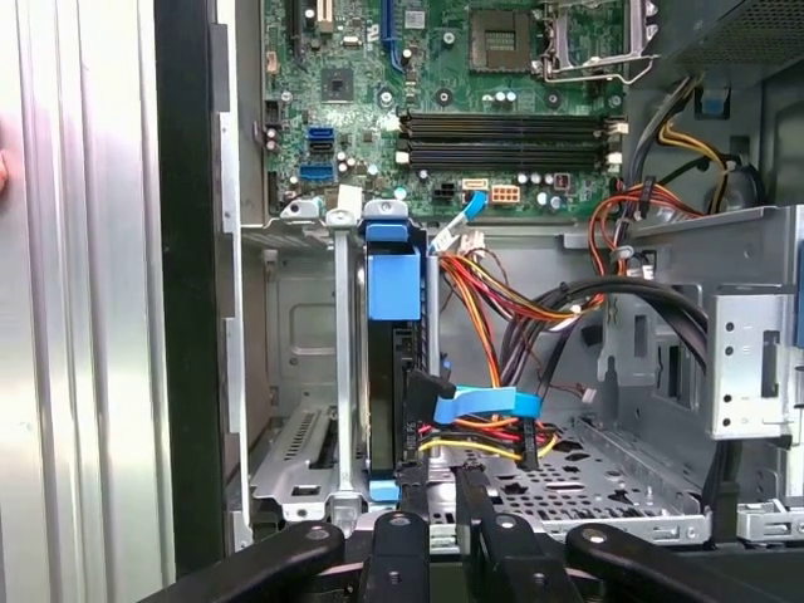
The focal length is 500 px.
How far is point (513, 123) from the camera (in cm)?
33.4
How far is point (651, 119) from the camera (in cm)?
35.4
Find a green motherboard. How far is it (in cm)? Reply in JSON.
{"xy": [415, 101], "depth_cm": 33.6}
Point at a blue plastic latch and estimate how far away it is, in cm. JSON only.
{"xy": [395, 275], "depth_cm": 20.2}
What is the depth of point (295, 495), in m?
0.221
